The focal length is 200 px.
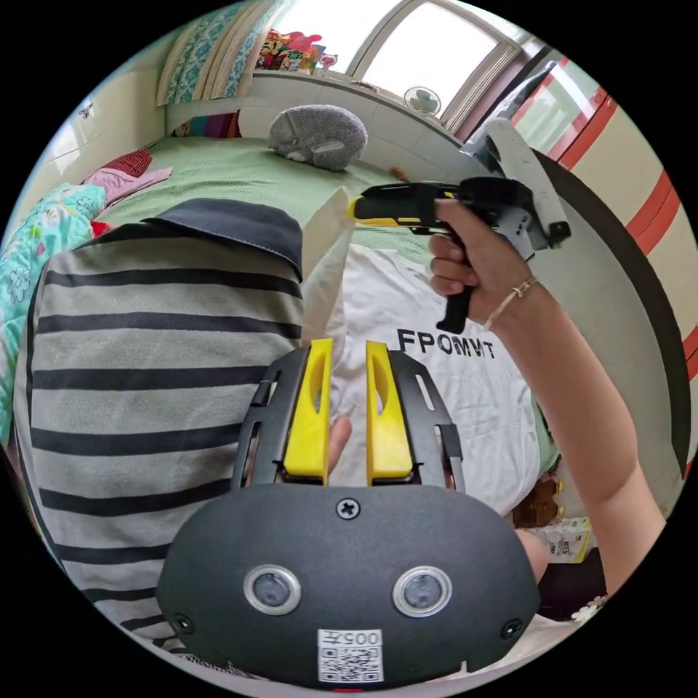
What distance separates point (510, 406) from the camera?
0.377 metres

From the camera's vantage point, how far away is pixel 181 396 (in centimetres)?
9.0

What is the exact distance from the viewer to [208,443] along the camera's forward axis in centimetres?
9.4

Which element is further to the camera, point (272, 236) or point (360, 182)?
point (360, 182)

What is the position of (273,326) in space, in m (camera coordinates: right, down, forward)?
(-0.059, -0.020, 0.144)

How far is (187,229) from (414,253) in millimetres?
540

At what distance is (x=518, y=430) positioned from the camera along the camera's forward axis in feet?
1.181

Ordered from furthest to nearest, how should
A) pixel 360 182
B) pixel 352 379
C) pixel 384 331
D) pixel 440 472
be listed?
pixel 360 182 > pixel 384 331 > pixel 352 379 > pixel 440 472

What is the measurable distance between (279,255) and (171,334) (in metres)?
0.094

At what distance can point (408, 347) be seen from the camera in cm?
34.3

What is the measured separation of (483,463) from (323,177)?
989 millimetres

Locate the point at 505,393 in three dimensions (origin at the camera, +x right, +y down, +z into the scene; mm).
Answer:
(356, 92, 388)

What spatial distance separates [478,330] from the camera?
443mm

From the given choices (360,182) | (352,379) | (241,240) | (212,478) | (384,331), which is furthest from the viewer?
(360,182)

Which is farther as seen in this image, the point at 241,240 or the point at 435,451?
the point at 241,240

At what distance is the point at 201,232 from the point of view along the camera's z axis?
101 millimetres

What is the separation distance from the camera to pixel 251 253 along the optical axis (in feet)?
0.424

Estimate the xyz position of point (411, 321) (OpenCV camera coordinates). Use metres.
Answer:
(0.112, -0.061, 0.371)

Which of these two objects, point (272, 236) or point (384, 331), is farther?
point (384, 331)

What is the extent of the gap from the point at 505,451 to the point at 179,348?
52.4cm

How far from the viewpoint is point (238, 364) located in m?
0.120

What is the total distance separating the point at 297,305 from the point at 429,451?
144 millimetres

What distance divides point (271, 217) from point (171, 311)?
0.339 ft
